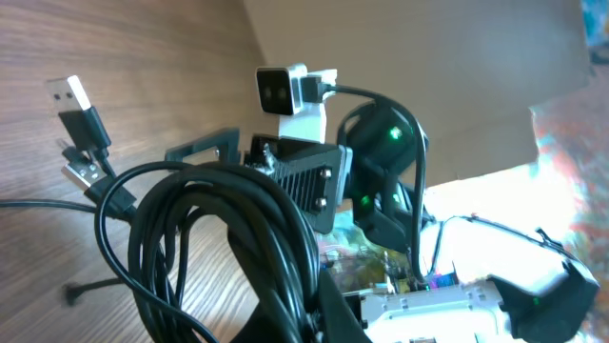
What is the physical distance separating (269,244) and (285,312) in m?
0.02

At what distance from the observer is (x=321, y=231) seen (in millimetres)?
223

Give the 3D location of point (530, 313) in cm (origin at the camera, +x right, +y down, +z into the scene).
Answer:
(28.7, 18.0, 38.9)

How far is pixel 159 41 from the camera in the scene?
455 millimetres

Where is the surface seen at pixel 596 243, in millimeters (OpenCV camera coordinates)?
(2492, 607, 2617)

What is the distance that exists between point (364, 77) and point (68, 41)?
71.0cm

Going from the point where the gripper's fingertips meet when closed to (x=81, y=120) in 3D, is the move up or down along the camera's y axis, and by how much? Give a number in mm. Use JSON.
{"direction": "up", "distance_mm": 66}

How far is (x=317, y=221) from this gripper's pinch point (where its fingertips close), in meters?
0.13

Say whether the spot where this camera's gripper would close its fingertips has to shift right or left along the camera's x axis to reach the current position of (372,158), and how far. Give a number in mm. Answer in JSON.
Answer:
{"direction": "right", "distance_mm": 70}

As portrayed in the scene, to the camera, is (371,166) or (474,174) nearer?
(371,166)

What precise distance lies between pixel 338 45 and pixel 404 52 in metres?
0.18

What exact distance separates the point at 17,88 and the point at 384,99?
12.67 inches

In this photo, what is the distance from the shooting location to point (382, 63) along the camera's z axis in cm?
85.7

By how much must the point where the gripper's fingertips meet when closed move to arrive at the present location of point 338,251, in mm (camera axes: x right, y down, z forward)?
(289, 648, 2587)

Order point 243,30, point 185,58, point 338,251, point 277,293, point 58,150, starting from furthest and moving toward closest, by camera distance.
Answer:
point 338,251 → point 243,30 → point 185,58 → point 58,150 → point 277,293

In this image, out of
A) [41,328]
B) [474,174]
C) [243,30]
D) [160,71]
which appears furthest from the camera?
[474,174]

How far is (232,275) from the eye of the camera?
469 millimetres

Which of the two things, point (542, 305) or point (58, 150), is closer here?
point (58, 150)

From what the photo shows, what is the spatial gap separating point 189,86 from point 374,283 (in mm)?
2437

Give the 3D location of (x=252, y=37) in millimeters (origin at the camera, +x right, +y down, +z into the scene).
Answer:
(-147, -378, 863)

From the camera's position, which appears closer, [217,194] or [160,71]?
[217,194]

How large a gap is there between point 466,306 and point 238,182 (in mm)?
443

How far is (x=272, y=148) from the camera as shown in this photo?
0.929 feet

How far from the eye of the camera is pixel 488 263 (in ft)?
1.24

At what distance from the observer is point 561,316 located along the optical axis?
375 millimetres

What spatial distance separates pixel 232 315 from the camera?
44.0 cm

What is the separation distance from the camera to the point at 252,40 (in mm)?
858
